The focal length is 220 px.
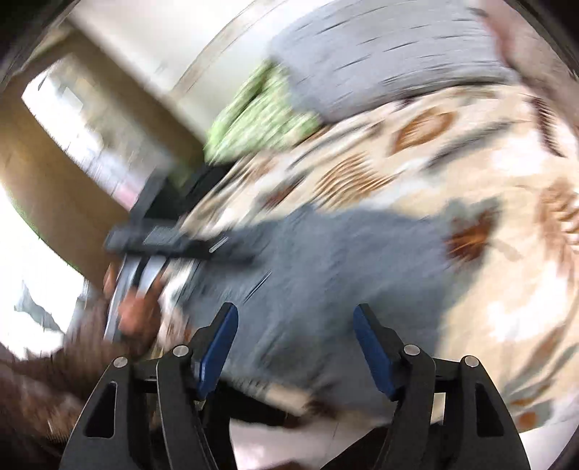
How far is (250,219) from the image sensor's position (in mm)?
466

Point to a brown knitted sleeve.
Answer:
(54,379)

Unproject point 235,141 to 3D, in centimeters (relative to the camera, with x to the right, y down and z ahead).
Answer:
(-19.2, -35.7, 66.7)

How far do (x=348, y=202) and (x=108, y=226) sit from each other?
3.161ft

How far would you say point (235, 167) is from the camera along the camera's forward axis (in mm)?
737

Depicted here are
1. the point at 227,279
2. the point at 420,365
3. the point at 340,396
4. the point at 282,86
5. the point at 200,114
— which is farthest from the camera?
the point at 200,114

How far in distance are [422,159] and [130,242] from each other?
0.39m

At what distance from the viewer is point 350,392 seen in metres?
0.14

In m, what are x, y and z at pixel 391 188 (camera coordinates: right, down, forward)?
(0.132, -0.081, 0.274)

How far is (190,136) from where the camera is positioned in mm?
1050

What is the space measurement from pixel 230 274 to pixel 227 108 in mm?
672

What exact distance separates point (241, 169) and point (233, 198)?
0.16 m

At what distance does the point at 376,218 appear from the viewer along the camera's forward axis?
0.693ft

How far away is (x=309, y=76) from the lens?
446 mm

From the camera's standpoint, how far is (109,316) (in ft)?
0.59

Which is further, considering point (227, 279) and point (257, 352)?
point (227, 279)

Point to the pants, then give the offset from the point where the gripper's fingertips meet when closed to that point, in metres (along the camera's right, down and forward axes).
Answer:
(325, 274), offset (0.030, -0.011, 0.080)

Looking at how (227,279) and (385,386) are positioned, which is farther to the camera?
(227,279)

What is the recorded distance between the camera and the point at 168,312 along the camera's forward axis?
45.0 centimetres
